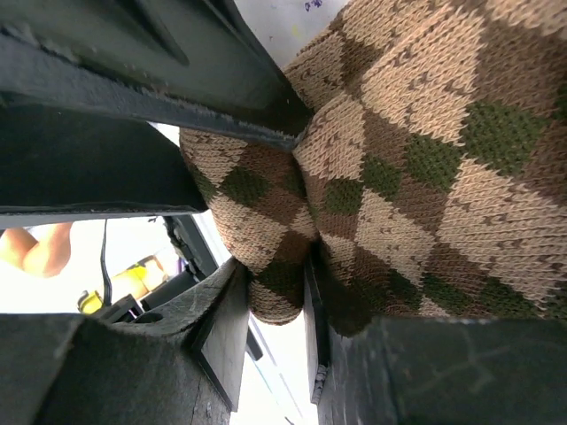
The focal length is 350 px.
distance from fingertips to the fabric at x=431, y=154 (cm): 8.8
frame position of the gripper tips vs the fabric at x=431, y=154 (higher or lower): lower
